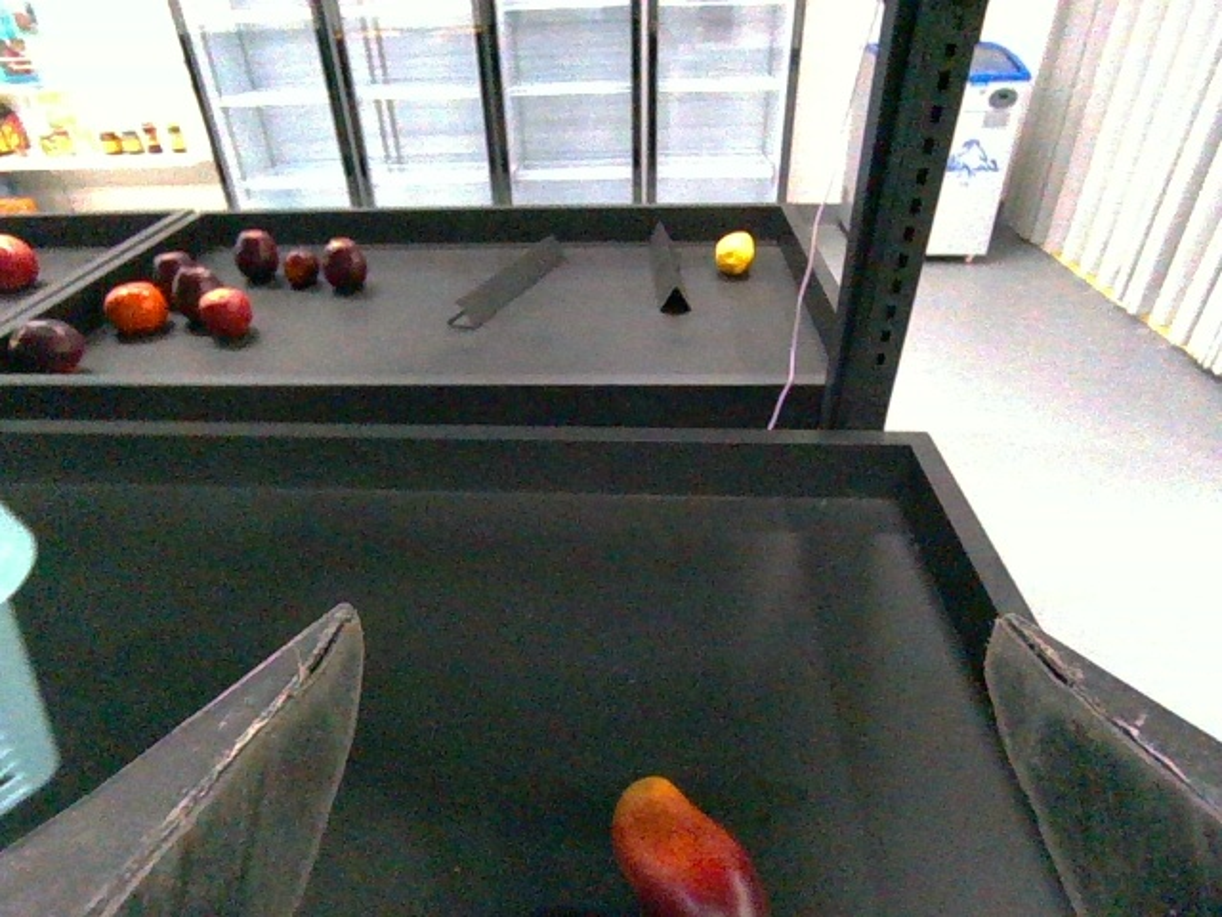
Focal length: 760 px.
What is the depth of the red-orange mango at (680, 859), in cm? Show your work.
Physical size ≈ 6.5 cm
Endpoints: (631, 884), (728, 835)
Size in pixels = √((728 - 631)² + (884 - 835)²) = 109 px
Distance from the camera = focal length × physical size / size in pixels = 760 × 6.5 / 109 = 45.3 cm
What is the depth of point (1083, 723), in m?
0.081
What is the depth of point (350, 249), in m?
1.314
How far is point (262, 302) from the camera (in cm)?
129.3
